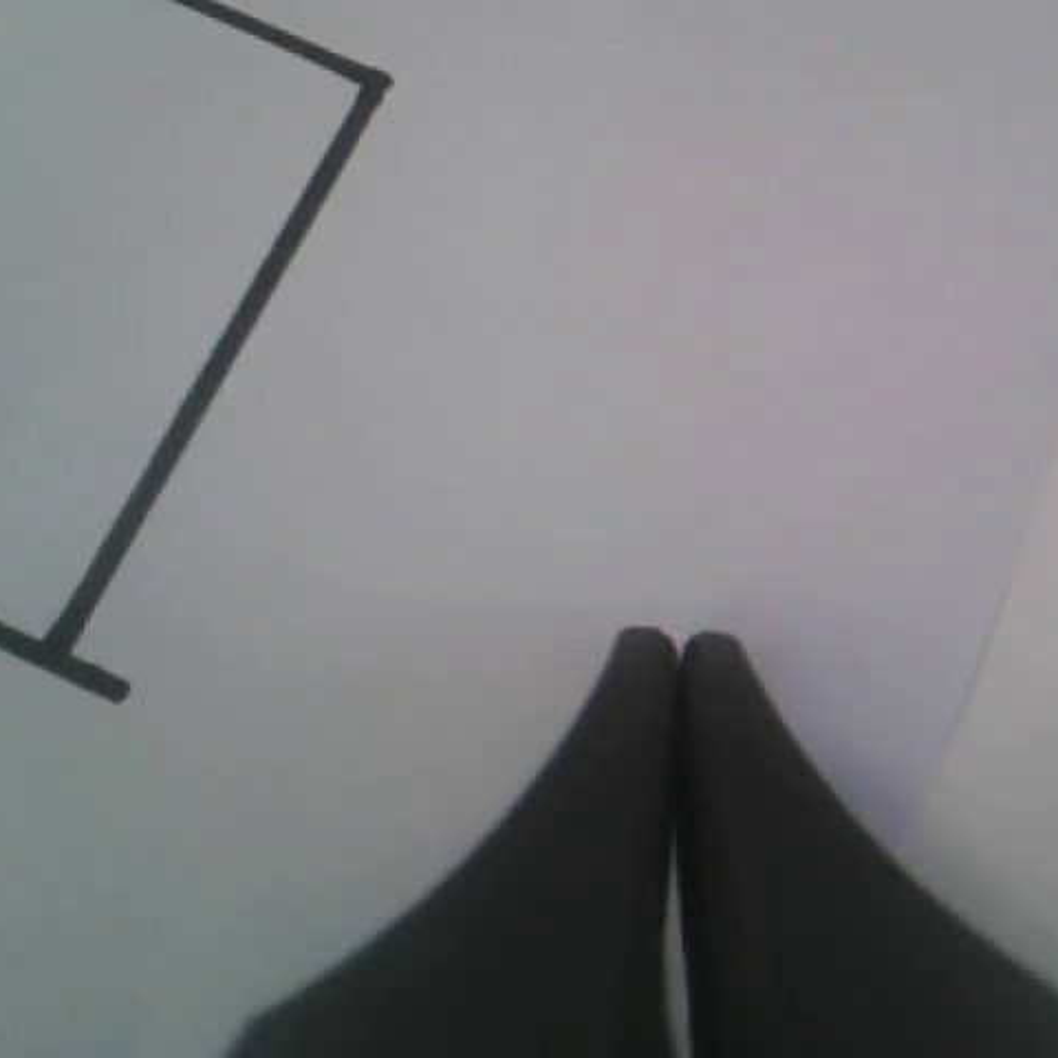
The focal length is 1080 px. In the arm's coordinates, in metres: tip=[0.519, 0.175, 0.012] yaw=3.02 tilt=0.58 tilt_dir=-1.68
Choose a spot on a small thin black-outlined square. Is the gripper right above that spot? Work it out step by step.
Small thin black-outlined square: at (49, 651)
Where the gripper would land: (685, 768)
Error right in the image ≈ -0.076 m
Error up in the image ≈ 0.012 m
Image right, in the arm's axes = (cos(yaw), sin(yaw)) = (cos(3.02), sin(3.02)) = (-0.993, 0.121)
Image up, in the arm's axes = (-sin(yaw), cos(yaw)) = (-0.121, -0.993)
Move = error right × image right + error up × image up = -0.076 × (-0.993, 0.121) + 0.012 × (-0.121, -0.993) = (0.074, -0.021) m
Target = tip + move = (0.519, 0.175) + (0.074, -0.021) = (0.593, 0.154) m
Distance to move = √(0.074² + (-0.021)²) = 0.077 m
Lined up (within 0.02 m)? 0.077 ≥ 0.02, so no
